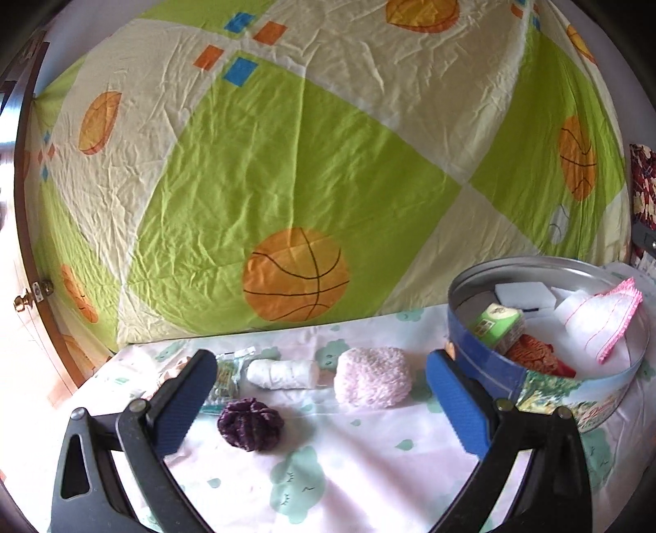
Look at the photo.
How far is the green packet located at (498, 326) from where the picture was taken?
approximately 18.3 centimetres

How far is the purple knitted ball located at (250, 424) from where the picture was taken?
approximately 18.3 centimetres

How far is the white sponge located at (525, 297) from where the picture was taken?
approximately 25.2 centimetres

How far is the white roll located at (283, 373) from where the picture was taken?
approximately 25.3 centimetres

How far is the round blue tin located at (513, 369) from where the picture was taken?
approximately 12.6 centimetres

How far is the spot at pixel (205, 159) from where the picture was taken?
approximately 27.1 centimetres

